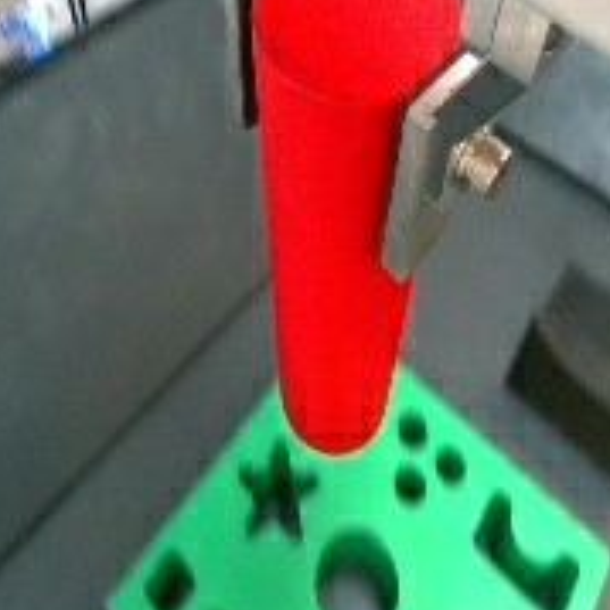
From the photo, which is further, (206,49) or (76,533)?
(206,49)

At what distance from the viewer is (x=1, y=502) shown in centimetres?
38.7

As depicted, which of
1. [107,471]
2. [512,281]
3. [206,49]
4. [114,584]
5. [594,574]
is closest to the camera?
[594,574]

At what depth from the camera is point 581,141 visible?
0.57 metres

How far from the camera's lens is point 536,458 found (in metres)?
0.44

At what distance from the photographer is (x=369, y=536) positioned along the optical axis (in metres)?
0.36

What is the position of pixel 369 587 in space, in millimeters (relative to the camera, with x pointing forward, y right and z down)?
(383, 46, 149)

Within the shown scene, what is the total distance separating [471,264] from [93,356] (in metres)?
0.36

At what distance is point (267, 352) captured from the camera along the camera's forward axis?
18.80 inches

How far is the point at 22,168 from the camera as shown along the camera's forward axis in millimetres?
387

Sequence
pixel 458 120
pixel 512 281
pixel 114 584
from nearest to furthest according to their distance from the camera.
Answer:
pixel 458 120 → pixel 114 584 → pixel 512 281

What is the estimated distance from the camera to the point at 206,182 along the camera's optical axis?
1.543 feet

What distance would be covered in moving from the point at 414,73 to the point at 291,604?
0.919 ft

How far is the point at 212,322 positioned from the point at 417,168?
0.38 metres

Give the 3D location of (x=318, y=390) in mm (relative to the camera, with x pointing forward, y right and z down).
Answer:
(191, 5, 23)

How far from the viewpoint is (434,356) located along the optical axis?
480 millimetres

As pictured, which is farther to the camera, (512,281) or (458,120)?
(512,281)

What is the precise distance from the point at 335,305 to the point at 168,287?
1.045ft

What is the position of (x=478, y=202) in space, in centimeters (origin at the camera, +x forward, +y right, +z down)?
(56.9, 18.6, -8.2)

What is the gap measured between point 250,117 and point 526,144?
1.750 ft

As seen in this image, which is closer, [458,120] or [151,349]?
[458,120]

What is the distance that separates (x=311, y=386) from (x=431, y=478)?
0.693 feet

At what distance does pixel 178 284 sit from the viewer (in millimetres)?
459
